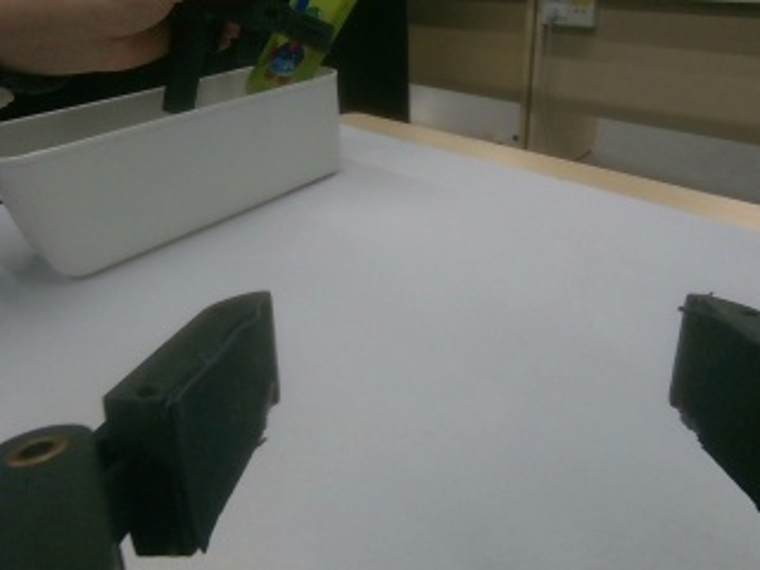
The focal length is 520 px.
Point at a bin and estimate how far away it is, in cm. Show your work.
Pixel: (148, 167)
Opposite edges: (4, 207), (338, 132)
Size in the image = √((338 - 4)² + (207 - 132)²) = 342 px
Actual size ≈ 26.1 cm
Distance = focal length · actual size / size in the image = 520 · 26.1 / 342 = 39.7 cm
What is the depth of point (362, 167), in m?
0.524
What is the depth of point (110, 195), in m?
0.357
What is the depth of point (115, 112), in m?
0.423
